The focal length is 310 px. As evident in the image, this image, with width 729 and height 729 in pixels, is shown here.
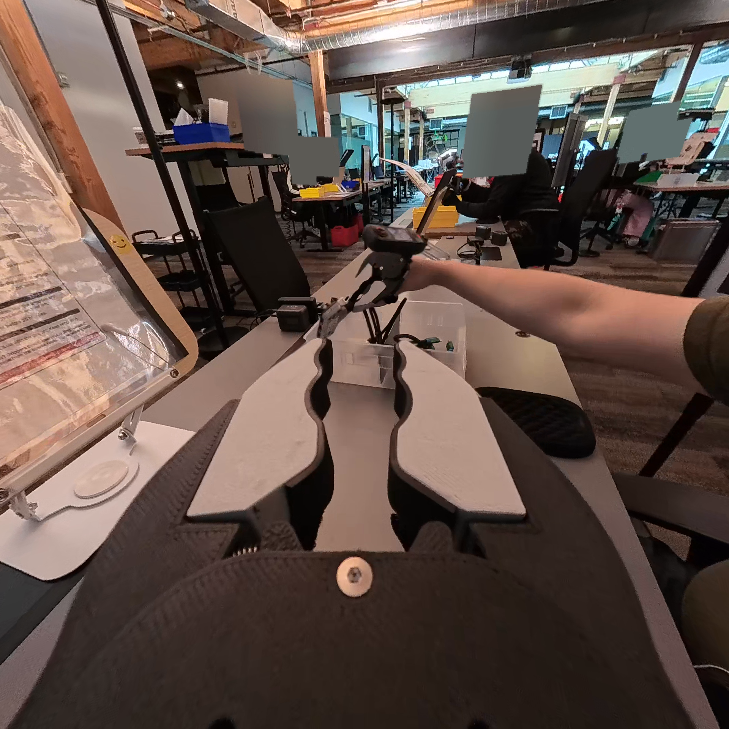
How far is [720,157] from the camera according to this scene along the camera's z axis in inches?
160.87

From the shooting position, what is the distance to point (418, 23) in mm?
4270

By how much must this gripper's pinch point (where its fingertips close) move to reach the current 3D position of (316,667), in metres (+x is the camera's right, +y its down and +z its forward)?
(-0.006, 0.050, -0.103)

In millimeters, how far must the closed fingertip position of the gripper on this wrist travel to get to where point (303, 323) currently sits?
685

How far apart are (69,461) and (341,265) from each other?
3.608 metres

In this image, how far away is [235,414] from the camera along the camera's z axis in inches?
3.46

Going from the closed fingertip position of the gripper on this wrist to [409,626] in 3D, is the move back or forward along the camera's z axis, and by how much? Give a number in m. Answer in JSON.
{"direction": "back", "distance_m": 0.099}

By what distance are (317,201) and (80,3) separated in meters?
3.390

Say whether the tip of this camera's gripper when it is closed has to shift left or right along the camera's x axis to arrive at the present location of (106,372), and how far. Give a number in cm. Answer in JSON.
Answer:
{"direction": "left", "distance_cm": 30.1}

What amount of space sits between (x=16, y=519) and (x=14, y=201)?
38.1 cm

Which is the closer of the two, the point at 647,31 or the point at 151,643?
the point at 151,643

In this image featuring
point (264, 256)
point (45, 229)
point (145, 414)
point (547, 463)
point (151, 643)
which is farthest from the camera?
point (264, 256)

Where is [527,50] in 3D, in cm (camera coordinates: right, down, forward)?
(234.9, -453.7, 441.7)

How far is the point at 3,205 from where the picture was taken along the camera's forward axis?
0.305 metres

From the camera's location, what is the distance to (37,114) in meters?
2.001

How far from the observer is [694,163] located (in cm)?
373.5

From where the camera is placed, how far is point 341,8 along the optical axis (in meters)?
4.517

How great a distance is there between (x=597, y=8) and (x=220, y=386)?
262.62 inches

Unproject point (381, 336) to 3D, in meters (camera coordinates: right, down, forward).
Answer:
(0.033, -0.056, 0.613)

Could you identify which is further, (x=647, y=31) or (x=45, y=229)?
(x=647, y=31)

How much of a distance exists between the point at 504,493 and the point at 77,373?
0.436 meters

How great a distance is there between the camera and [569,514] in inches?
2.47

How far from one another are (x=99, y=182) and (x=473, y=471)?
3.333 m

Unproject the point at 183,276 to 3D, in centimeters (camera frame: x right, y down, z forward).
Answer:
(-140.9, -68.3, 237.7)

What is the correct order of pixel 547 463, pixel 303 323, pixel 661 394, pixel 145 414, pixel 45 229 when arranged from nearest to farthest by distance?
1. pixel 547 463
2. pixel 45 229
3. pixel 145 414
4. pixel 303 323
5. pixel 661 394

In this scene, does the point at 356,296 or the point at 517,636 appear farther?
the point at 356,296

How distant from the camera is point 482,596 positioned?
0.047m
